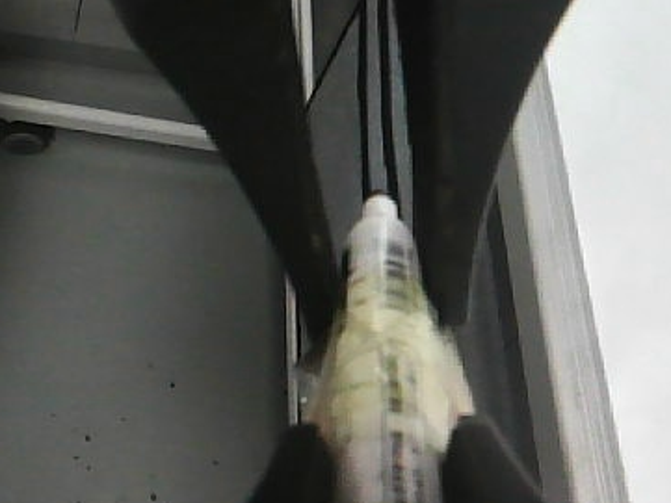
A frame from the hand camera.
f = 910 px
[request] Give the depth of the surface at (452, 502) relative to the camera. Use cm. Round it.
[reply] The surface at (452, 502) sits about 10 cm away.
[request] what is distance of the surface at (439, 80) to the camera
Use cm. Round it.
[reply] Roughly 13 cm.
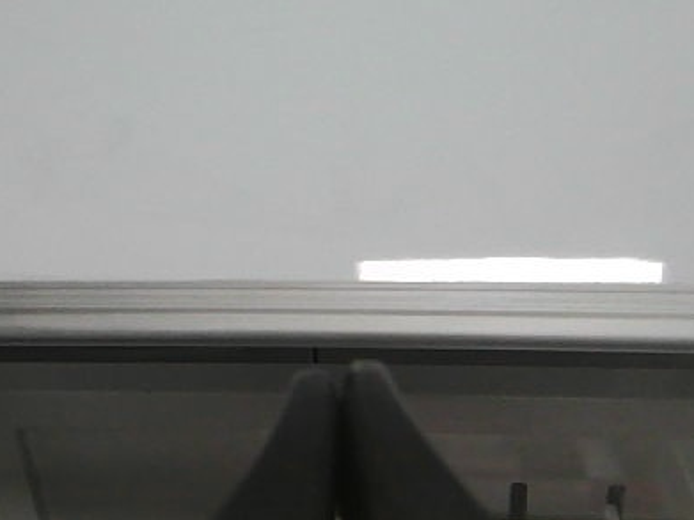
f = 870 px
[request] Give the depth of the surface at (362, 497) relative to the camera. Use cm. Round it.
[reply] The surface at (362, 497) sits about 9 cm away.
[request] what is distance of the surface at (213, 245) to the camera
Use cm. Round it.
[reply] Roughly 30 cm.
